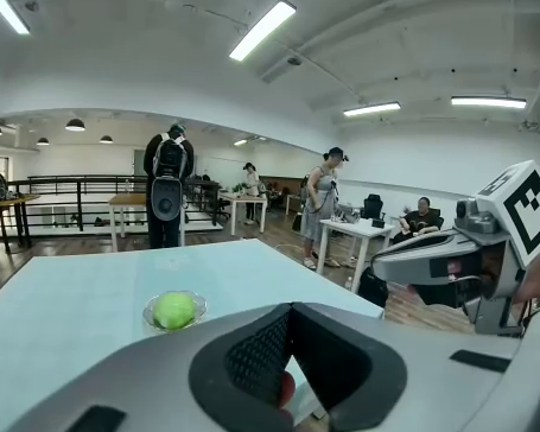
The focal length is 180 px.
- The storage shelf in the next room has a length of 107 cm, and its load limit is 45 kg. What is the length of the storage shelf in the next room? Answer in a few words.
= 107 cm
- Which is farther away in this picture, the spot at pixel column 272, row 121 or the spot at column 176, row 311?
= spot at pixel column 272, row 121
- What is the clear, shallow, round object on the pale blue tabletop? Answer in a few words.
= A small clear dish
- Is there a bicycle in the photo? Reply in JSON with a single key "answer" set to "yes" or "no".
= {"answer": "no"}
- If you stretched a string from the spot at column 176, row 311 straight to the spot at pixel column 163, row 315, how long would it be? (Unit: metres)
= 0.03
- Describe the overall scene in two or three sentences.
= The photo shows a large, bright indoor workspace with white walls, a wooden floor and long ceiling lights. A pale blue table with a round green item in a clear dish is in front, with dark gripper jaws at the bottom edge and robotic equipment on the right. Several people are standing or sitting around other tables in the background.
